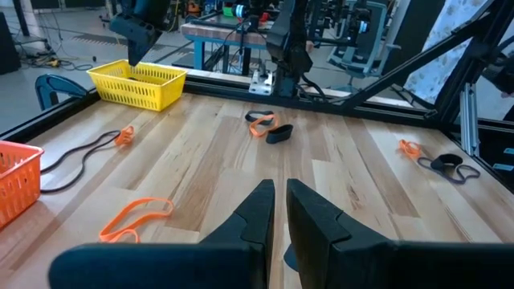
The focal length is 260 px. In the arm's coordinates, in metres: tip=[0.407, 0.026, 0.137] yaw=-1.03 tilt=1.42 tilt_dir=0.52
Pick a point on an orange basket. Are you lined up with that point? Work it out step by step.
Orange basket: pixel (20, 156)
Where the gripper would land if lowered straight down: below the image
Offset right in the image ≈ -0.243 m
Offset up in the image ≈ 0.135 m
Image right, in the arm's axes = (cos(yaw), sin(yaw)) = (cos(-1.03), sin(-1.03)) = (0.515, -0.857)
Image up, in the arm's axes = (-sin(yaw), cos(yaw)) = (0.857, 0.515)
Move = offset right × image right + offset up × image up = -0.243 × (0.515, -0.857) + 0.135 × (0.857, 0.515) = (-0.009, 0.278) m
Goal = tip + move = (0.407, 0.026) + (-0.009, 0.278) = (0.398, 0.304) m
Length of the move = √((-0.009)² + 0.278²) = 0.278 m
Lined up (within 0.02 m)? 0.278 ≥ 0.02, so no
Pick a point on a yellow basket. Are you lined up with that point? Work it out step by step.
Yellow basket: pixel (150, 91)
Where the gripper would land if lowered straight down: below the image
Offset right in the image ≈ -0.194 m
Offset up in the image ≈ 0.360 m
Image right, in the arm's axes = (cos(yaw), sin(yaw)) = (cos(-1.03), sin(-1.03)) = (0.515, -0.857)
Image up, in the arm's axes = (-sin(yaw), cos(yaw)) = (0.857, 0.515)
Move = offset right × image right + offset up × image up = -0.194 × (0.515, -0.857) + 0.360 × (0.857, 0.515) = (0.209, 0.352) m
Goal = tip + move = (0.407, 0.026) + (0.209, 0.352) = (0.616, 0.378) m
Length of the move = √(0.209² + 0.352²) = 0.409 m
Lined up (within 0.02 m)? 0.409 ≥ 0.02, so no
